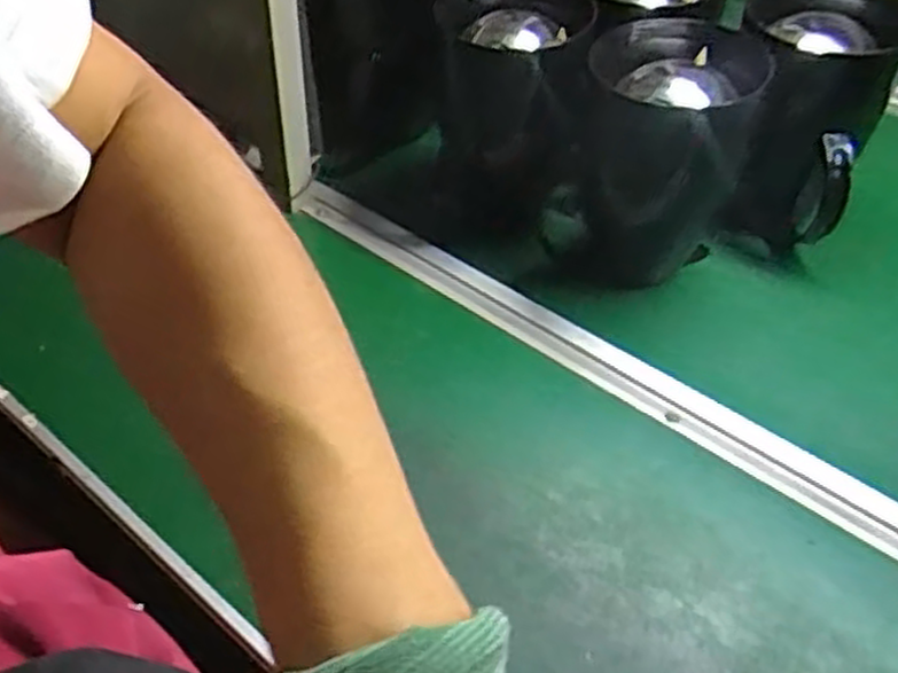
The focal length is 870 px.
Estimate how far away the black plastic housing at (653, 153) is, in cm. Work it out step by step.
Edge pixels: (686, 18), (650, 287)
Real size ≈ 22.4 cm
Size in pixels = √((686 − 650)² + (287 − 18)²) = 271 px
Distance = focal length × real size / size in pixels = 870 × 22.4 / 271 = 71.9 cm
